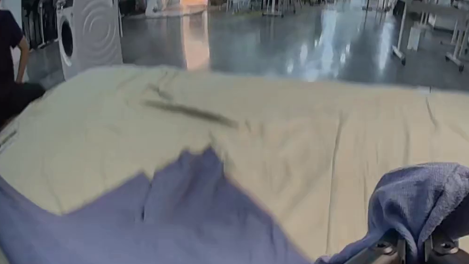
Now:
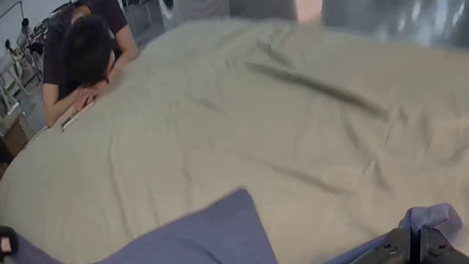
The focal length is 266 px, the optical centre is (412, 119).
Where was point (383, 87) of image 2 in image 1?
[237, 108]
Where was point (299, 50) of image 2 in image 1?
[180, 88]
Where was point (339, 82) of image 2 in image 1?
[207, 108]
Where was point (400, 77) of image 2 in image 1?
[251, 101]
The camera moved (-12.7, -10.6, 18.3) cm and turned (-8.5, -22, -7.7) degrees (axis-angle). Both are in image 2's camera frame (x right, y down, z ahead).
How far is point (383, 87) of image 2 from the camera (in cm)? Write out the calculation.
Match in image 1: (237, 108)
Lens distortion: too large to triangulate
Depth ≈ 51.9 cm
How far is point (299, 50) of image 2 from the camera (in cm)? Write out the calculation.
Match in image 1: (180, 88)
Lens distortion: too large to triangulate
Depth ≈ 62.7 cm
